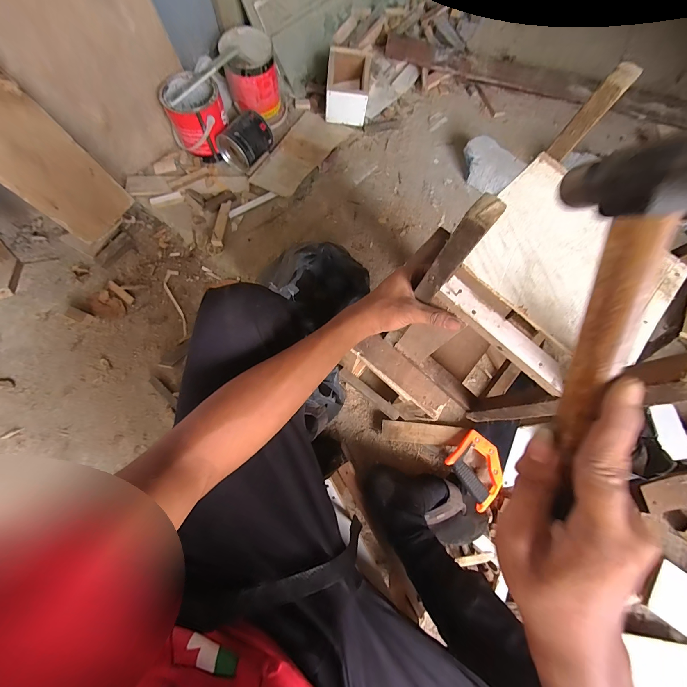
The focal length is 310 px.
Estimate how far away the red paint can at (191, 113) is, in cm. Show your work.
Opposite edges: (180, 72), (215, 161)
Physical size ≈ 27.6 cm
Size in pixels = √((215 - 180)² + (161 - 72)²) = 96 px
Depth = focal length × physical size / size in pixels = 310 × 27.6 / 96 = 89.1 cm
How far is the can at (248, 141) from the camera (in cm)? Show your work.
Opposite edges: (224, 161), (265, 120)
Physical size ≈ 16.7 cm
Size in pixels = √((265 - 224)² + (161 - 120)²) = 58 px
Depth = focal length × physical size / size in pixels = 310 × 16.7 / 58 = 89.3 cm
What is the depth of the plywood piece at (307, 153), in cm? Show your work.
Opposite edges: (249, 181), (353, 129)
Physical size ≈ 35.8 cm
Size in pixels = √((353 - 249)² + (181 - 129)²) = 116 px
Depth = focal length × physical size / size in pixels = 310 × 35.8 / 116 = 95.7 cm
